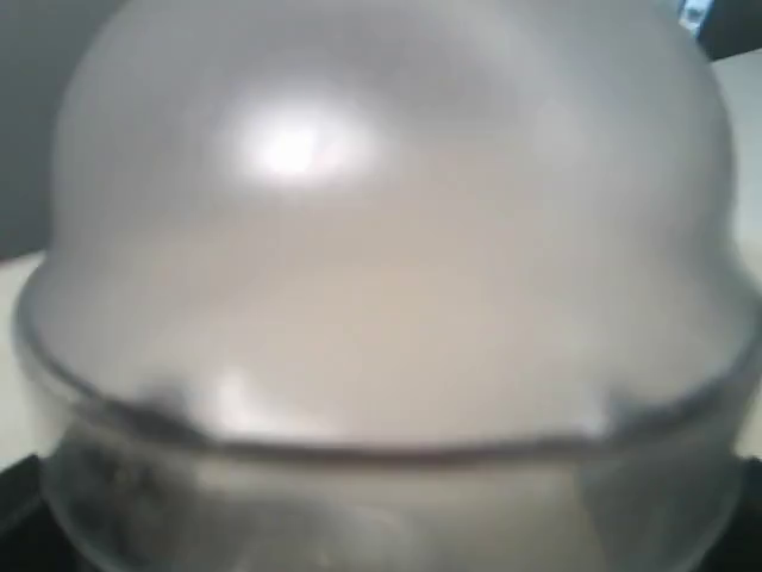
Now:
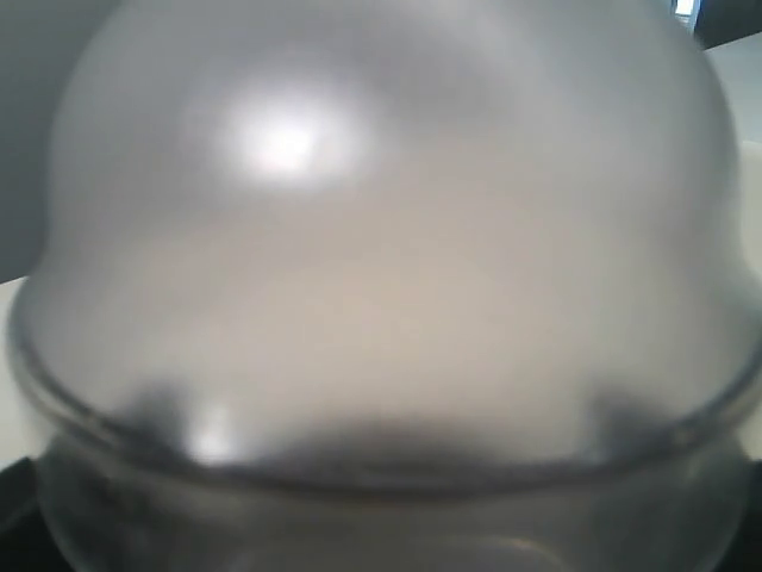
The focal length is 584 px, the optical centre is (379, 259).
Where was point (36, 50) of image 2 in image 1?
[34, 33]
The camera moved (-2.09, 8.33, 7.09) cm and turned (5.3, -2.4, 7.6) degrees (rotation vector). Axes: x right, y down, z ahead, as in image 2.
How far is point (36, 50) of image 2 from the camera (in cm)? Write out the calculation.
Same point in image 1: (34, 33)
Lens distortion: small
With the camera's turn undone = (34, 33) rotated by (-5.3, 2.4, -7.6) degrees = (53, 141)
Shift in y = 141 - 50 = 91 px
Pixels from centre = 141 - 259 = -118 px
Depth = (focal length · move down - pixels from centre · move ahead) / shift = (584 · 8.33 - (-118) · 7.09) / 91 = (4864.72 - (-836.62)) / 91 = 5701.34 / 91 = 62.7 cm
